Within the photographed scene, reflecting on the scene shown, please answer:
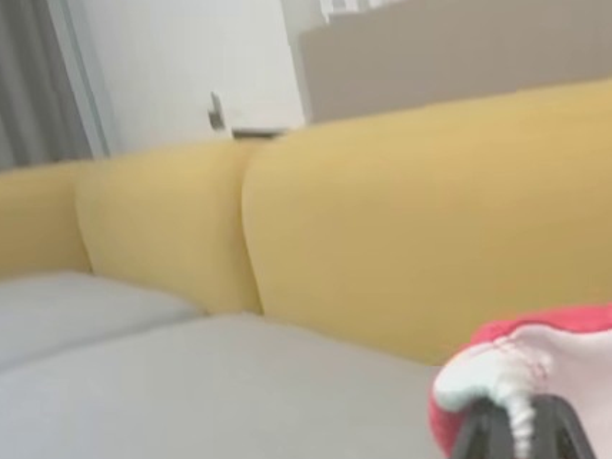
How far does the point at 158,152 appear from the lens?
2042mm

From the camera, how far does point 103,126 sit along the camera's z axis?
3.264 meters

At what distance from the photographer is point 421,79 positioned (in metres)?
1.428

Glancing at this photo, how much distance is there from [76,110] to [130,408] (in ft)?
9.063

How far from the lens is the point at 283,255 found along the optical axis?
54.69 inches

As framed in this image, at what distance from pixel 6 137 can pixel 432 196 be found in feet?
9.143

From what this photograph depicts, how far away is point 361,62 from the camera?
159.3cm

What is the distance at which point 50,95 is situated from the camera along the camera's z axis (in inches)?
136.43

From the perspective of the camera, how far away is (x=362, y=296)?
1.164m

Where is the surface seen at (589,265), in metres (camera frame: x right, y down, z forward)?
(0.302, 0.032, 0.722)

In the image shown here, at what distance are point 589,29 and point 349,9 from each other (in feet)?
2.851

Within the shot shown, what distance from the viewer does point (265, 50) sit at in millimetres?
1912

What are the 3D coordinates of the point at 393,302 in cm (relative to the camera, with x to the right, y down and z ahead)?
(13.1, 10.8, 108.0)

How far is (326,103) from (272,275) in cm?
49.4

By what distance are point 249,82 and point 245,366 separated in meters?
1.145

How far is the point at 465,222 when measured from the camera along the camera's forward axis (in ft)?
2.956

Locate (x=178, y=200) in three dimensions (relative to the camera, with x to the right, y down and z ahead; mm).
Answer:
(-272, -56, 1758)

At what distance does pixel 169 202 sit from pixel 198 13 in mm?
653
